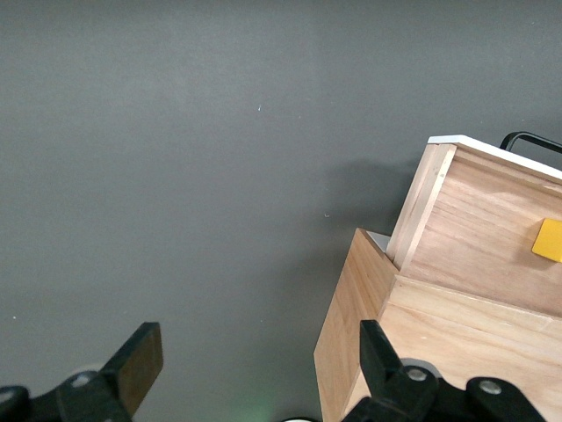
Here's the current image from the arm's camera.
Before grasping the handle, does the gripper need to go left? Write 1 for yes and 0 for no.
0
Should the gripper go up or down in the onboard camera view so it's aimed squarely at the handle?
Up from the camera's view.
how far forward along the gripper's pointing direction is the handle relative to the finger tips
The handle: 24.9 centimeters.
